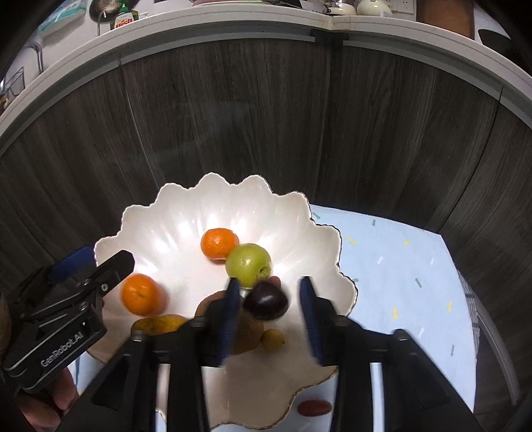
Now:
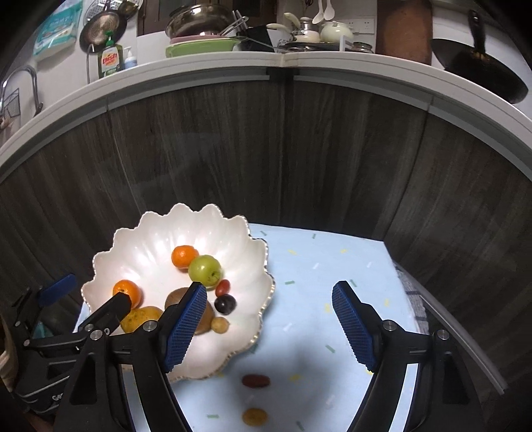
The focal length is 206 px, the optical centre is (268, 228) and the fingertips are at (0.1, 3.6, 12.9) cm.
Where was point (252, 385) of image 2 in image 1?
[310, 413]
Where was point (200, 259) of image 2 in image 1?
[244, 249]
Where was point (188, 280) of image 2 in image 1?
[223, 274]
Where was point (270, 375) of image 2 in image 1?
[332, 399]
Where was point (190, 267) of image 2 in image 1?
[229, 258]
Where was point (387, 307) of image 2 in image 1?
[450, 311]
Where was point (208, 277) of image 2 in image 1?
[256, 275]
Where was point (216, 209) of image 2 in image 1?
[263, 182]
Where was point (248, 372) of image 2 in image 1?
[304, 397]
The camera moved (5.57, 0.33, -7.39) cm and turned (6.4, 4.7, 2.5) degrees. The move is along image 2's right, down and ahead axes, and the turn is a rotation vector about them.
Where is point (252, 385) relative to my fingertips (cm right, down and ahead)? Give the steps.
Same point in image 1: (310, 413)
Lens distortion: too large to triangulate
Depth ≈ 18.6 cm
Right of the camera ≈ -1.9 cm
Down from the camera ≈ 18.1 cm
From the fingertips = (right, down, depth) - fingertips = (-1.9, 18.1, 18.6) - (0.1, 3.6, 12.9) = (-2.0, 14.5, 5.7) cm
Would closing now pinch that exact spot? no
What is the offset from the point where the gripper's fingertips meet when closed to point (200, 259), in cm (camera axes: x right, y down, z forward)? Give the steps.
Same point in image 1: (244, 249)
Lens distortion: too large to triangulate
Depth ≈ 27.1 cm
Right of the camera ≈ -9.4 cm
Down from the camera ≈ 4.2 cm
From the fingertips = (right, down, depth) - fingertips = (-9.4, 4.2, 27.1) - (0.1, 3.6, 12.9) = (-9.5, 0.6, 14.2) cm
Would closing now pinch that exact spot? no
